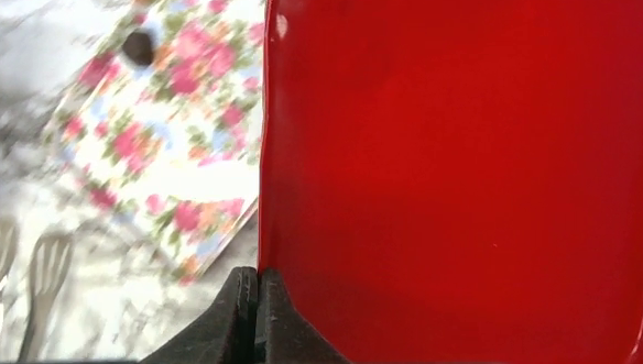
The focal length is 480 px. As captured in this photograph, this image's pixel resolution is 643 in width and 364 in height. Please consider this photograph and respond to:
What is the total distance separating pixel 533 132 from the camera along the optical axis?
0.179 metres

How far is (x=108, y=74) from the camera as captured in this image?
0.434 meters

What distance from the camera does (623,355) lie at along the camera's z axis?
202mm

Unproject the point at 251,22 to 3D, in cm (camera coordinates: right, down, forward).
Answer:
(-6.0, -13.4, 40.7)

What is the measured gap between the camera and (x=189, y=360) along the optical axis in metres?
0.072

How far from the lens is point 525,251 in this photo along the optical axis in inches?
7.15

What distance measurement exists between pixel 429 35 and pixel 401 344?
10.5 centimetres

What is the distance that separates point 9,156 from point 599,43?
19.47 inches

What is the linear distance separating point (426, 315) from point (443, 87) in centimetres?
7.9

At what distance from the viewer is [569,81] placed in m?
0.182

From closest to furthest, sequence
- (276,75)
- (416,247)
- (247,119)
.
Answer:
(276,75)
(416,247)
(247,119)

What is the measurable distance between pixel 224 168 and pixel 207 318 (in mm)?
312

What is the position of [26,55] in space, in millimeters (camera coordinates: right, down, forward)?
(-297, -128, 462)

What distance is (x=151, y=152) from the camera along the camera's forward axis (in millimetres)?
416

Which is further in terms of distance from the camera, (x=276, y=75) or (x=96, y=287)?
(x=96, y=287)

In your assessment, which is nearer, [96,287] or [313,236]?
[313,236]

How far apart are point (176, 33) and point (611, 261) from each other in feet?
1.212

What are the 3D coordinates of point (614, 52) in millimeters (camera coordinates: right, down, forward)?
(106, -47, 187)

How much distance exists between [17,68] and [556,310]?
51.1cm

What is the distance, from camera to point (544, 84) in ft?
0.586

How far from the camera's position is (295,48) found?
5.80 inches

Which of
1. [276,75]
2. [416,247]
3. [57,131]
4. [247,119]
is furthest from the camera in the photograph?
[57,131]

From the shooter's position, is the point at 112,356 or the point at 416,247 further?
the point at 112,356
